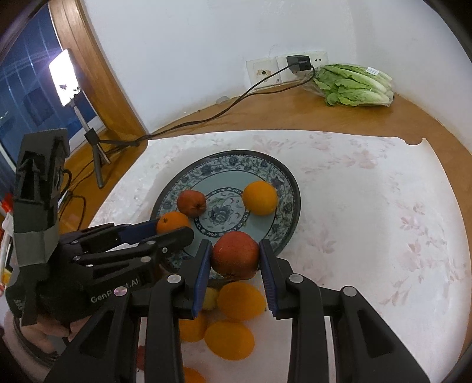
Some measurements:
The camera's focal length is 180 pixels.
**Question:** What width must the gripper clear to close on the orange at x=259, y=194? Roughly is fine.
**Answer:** roughly 3 centimeters

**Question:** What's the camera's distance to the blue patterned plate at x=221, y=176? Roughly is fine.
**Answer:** roughly 24 centimeters

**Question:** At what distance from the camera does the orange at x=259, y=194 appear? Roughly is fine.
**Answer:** roughly 17 centimeters

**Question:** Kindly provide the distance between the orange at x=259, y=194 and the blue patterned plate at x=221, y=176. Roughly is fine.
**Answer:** roughly 9 centimeters

